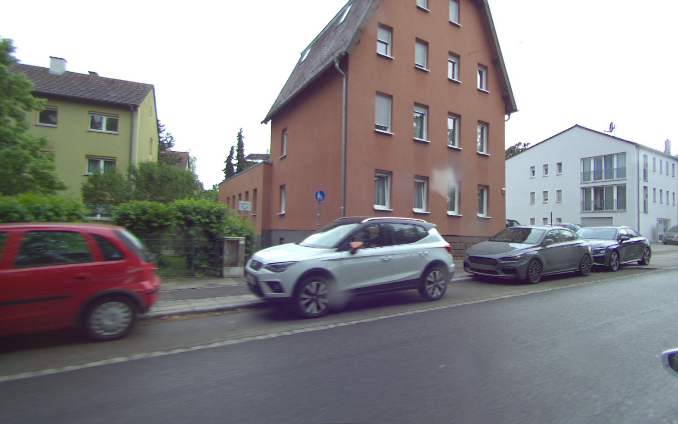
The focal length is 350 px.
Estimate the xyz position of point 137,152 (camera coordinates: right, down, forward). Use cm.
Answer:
(-1440, -421, 2450)

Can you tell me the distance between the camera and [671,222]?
3459 centimetres

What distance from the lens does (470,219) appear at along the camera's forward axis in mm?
16349

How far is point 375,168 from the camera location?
1384 centimetres

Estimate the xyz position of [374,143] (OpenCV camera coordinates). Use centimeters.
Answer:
(128, -267, 1356)

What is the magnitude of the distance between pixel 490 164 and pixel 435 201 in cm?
428

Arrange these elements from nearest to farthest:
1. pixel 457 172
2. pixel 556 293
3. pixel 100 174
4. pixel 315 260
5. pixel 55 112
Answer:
1. pixel 315 260
2. pixel 556 293
3. pixel 457 172
4. pixel 100 174
5. pixel 55 112

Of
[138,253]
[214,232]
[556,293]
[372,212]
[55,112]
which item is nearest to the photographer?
[138,253]

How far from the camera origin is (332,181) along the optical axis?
44.6ft

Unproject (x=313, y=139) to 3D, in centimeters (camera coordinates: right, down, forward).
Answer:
(-125, -320, 1530)

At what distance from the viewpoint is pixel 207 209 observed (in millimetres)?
11498

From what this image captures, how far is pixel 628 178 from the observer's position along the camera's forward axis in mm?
30325

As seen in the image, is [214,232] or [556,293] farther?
[214,232]

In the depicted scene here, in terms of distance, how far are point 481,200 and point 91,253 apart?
642 inches

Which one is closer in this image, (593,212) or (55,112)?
(55,112)

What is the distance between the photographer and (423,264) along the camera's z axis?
21.7 ft

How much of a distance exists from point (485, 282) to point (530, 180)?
3445 cm

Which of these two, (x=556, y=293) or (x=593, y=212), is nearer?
(x=556, y=293)

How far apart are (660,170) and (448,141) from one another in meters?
30.9

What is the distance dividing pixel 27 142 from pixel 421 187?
14.4m

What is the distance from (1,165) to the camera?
35.1 feet

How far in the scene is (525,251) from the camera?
8.75m

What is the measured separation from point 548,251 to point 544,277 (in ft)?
2.21
